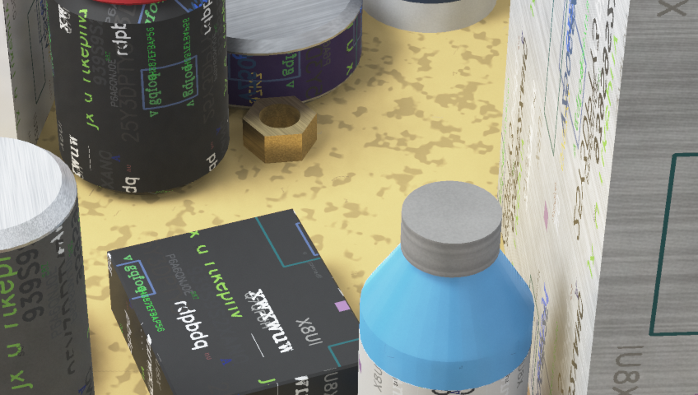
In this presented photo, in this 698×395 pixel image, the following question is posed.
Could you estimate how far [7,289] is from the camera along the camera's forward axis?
61.3 cm

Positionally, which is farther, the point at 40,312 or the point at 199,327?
the point at 199,327

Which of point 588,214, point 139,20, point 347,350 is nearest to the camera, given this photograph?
point 588,214

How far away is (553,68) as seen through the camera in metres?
0.672

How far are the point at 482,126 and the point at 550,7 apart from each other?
0.198 metres

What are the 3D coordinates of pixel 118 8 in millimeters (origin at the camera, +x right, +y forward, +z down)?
(-83, 778, -68)

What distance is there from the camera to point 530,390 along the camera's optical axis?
74.6 cm

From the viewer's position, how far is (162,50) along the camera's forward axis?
0.787 metres

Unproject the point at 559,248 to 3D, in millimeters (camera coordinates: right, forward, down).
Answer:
(66, 670, 16)

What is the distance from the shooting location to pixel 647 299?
60.3 centimetres

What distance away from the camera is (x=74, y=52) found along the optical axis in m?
0.794

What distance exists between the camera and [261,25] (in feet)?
2.835

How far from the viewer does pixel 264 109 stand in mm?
857

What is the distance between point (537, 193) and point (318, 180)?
5.74 inches

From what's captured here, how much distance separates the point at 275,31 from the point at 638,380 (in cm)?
29.0

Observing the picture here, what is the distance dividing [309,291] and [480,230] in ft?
0.416

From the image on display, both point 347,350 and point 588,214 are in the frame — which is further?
point 347,350
